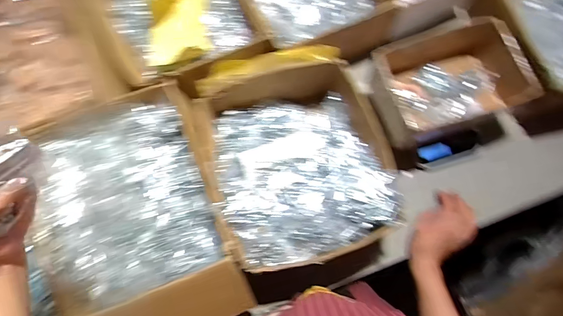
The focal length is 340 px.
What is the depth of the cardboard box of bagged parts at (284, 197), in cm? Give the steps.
Endpoints: (266, 72), (334, 283)
Actual span ≈ 38.2 cm
Apparent span = √((334 - 266)² + (283 - 72)²) = 222 px
Distance from the camera = focal length × actual span / apparent span = 340 × 38.2 / 222 = 58.5 cm
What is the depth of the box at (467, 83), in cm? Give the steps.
Endpoints: (374, 106), (522, 52)
Actual span ≈ 30.5 cm
Apparent span = √((522 - 374)² + (106 - 52)²) = 158 px
Distance from the camera = focal length × actual span / apparent span = 340 × 30.5 / 158 = 65.6 cm
